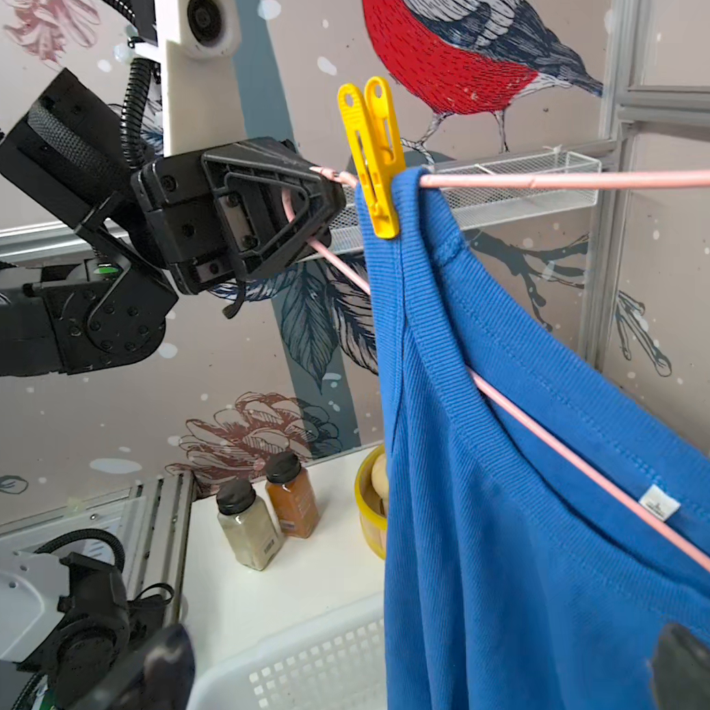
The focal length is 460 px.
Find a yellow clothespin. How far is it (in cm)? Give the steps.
Position in the image: (369, 109)
Edges: (354, 164), (402, 153)
Size in the image = sqrt((402 - 354)**2 + (164 - 153)**2) = 49 px
Real size ~ 2.0 cm
Depth = focal length * real size / size in the image = 460 * 2.0 / 49 = 18.8 cm
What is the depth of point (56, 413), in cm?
64.3
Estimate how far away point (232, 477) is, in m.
0.777
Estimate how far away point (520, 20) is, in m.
0.592
